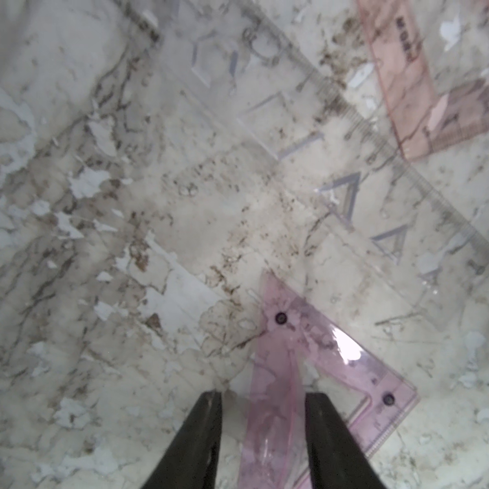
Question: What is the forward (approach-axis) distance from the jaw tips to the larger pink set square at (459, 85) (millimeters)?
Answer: 36 mm or so.

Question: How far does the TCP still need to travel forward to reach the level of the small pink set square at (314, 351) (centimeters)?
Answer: 0.9 cm ahead.

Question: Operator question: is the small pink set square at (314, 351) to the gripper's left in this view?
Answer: Nope

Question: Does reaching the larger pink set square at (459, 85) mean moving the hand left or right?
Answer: That's right.

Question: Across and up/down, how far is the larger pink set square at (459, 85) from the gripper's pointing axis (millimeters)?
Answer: It's 62 mm to the right and 92 mm up in the gripper's frame.

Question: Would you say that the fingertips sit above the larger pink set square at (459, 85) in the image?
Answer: Nope.

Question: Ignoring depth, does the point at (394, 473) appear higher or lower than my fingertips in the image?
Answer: The point at (394, 473) is lower in the image.

